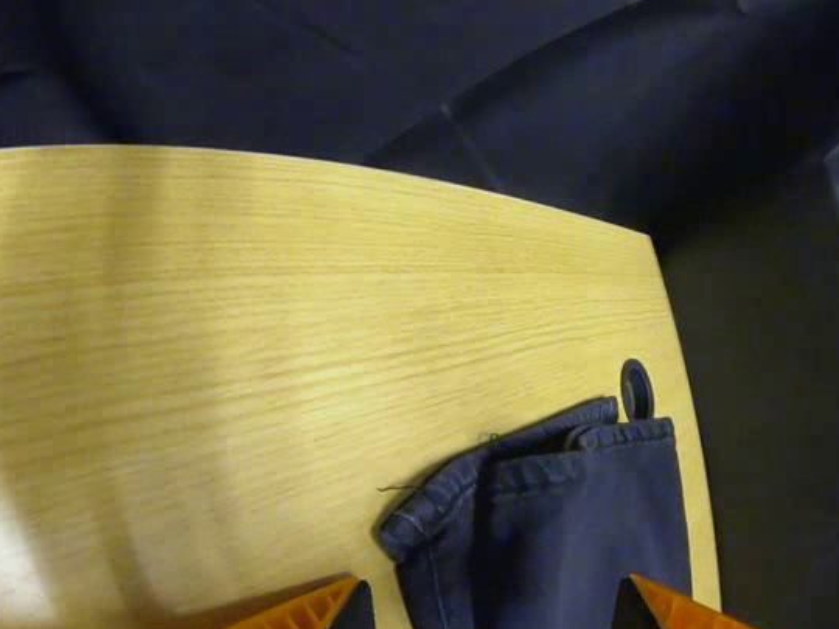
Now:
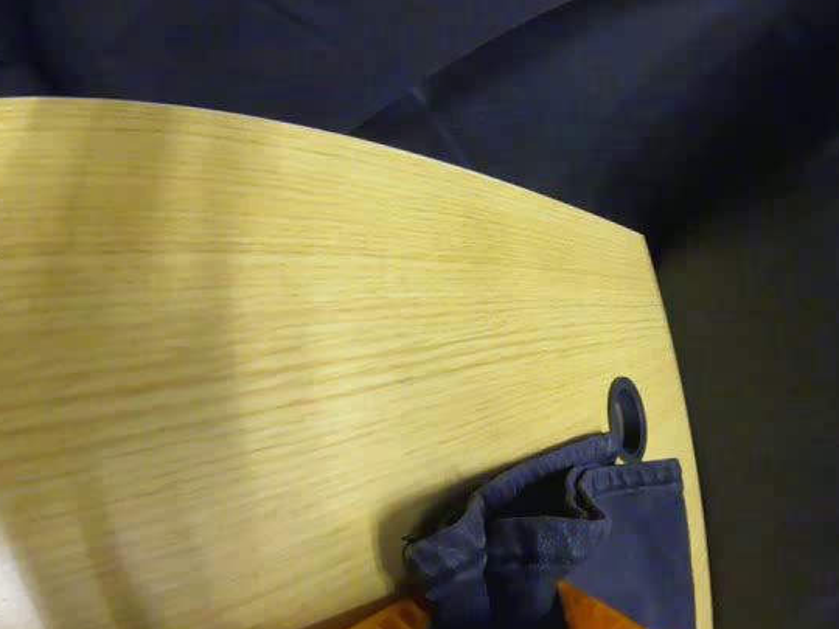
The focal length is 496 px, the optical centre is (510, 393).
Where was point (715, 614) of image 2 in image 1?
[721, 572]
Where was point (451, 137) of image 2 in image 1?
[474, 148]
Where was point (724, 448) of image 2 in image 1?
[724, 422]
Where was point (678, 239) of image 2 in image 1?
[681, 240]
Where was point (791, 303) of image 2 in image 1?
[778, 295]
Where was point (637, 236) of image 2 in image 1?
[644, 238]
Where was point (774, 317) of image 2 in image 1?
[763, 308]
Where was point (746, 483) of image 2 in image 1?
[743, 454]
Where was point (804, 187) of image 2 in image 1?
[788, 194]
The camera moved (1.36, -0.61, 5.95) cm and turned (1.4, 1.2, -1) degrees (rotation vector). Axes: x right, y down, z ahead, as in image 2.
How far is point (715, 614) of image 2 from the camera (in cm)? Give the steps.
In image 1: (721, 572)
Lens distortion: too large to triangulate
Depth ≈ 41.3 cm
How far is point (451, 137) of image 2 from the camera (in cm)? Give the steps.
In image 1: (474, 148)
Lens distortion: too large to triangulate
Depth ≈ 38.7 cm
